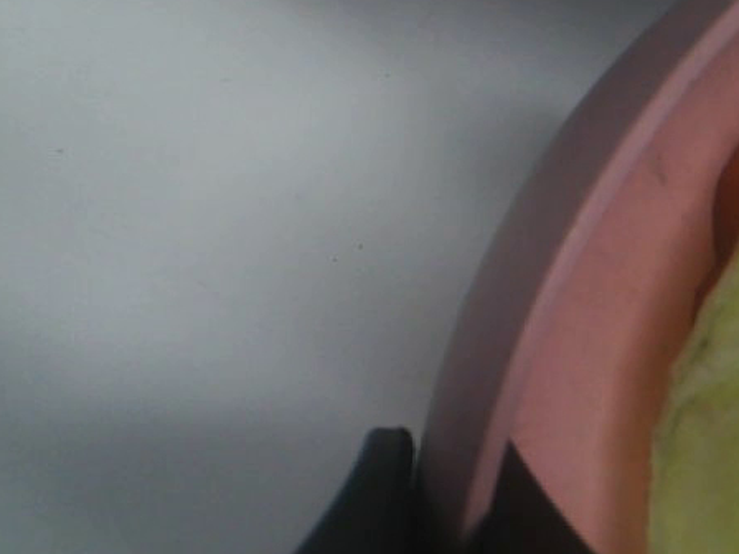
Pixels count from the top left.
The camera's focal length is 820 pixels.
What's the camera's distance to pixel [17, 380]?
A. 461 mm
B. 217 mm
B. 217 mm

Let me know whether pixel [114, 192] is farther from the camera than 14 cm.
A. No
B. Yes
B. Yes

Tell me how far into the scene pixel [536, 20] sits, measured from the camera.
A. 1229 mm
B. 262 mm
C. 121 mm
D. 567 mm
B. 262 mm

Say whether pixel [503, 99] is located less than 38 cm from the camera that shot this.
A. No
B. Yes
B. Yes

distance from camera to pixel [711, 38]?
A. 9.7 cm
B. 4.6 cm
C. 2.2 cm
A. 9.7 cm

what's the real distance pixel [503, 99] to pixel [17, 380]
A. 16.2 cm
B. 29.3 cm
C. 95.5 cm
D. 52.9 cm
A. 16.2 cm

